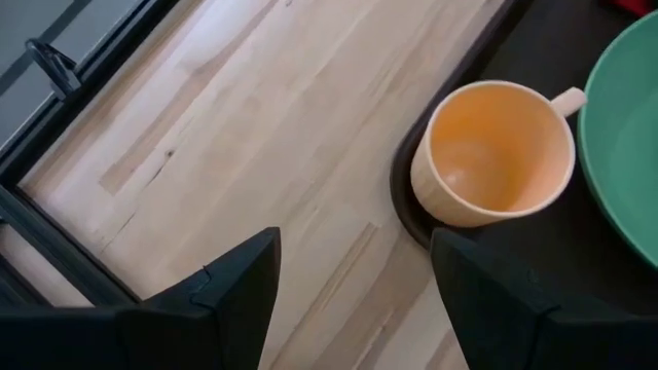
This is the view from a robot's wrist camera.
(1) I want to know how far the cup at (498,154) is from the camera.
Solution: ~26.7 cm
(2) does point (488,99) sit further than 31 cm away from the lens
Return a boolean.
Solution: False
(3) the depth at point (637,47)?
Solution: ~26.9 cm
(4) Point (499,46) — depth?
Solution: ~30.6 cm
